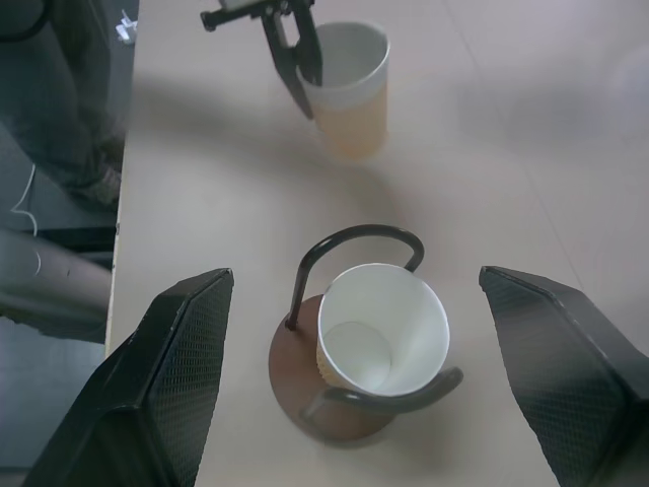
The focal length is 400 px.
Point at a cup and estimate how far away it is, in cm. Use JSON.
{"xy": [350, 101], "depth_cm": 28.8}
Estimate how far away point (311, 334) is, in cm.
29.7
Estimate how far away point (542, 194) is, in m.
0.39
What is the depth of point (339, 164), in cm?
37.5
